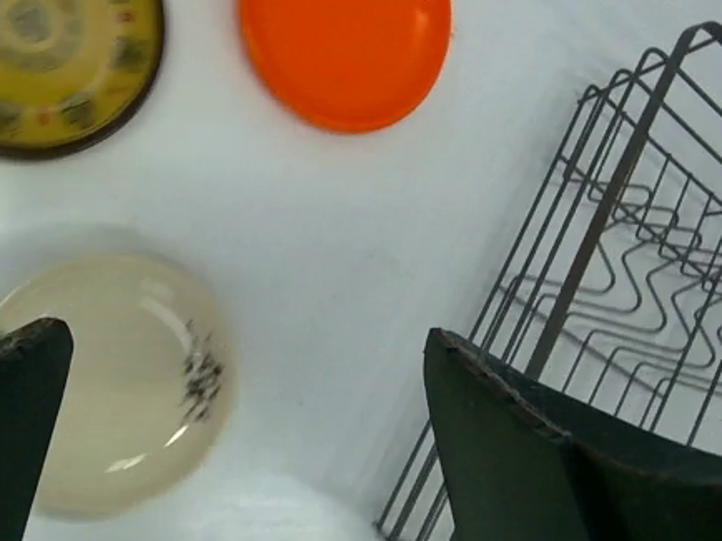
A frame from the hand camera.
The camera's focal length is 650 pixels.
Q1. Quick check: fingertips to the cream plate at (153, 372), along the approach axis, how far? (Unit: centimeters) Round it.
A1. 11 centimeters

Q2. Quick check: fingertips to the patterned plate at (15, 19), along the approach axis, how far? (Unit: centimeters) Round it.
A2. 23 centimeters

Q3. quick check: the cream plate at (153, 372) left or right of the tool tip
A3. left

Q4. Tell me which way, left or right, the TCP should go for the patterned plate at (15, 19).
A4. left

